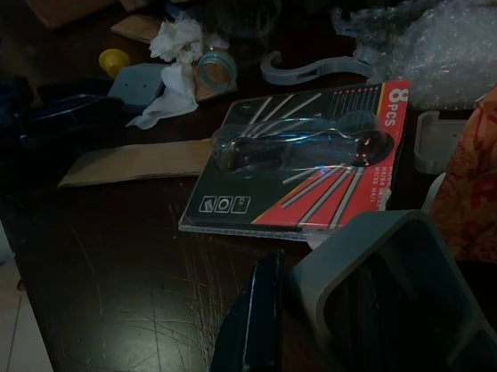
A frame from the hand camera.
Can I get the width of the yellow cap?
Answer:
0.028 metres
